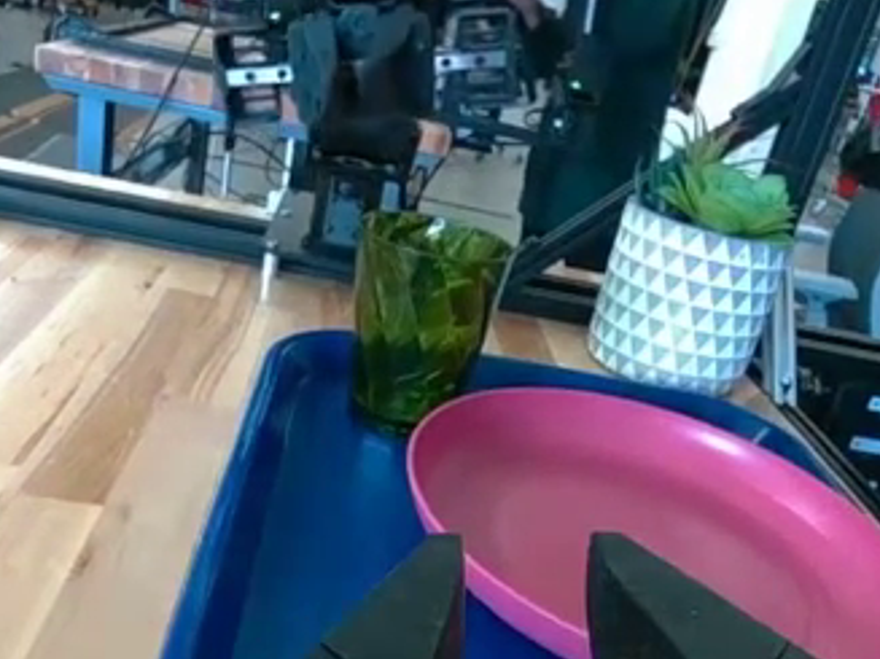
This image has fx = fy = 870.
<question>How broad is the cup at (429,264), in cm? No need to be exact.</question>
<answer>roughly 7 cm</answer>
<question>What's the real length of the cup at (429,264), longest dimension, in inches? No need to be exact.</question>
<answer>I make the cup at (429,264) about 5 in.</answer>
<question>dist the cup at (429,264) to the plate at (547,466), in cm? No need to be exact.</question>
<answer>Estimated: 13 cm.</answer>
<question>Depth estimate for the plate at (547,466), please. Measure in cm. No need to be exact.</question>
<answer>I'd estimate 49 cm.</answer>
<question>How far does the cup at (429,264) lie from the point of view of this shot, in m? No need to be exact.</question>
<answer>The depth is 0.48 m.</answer>
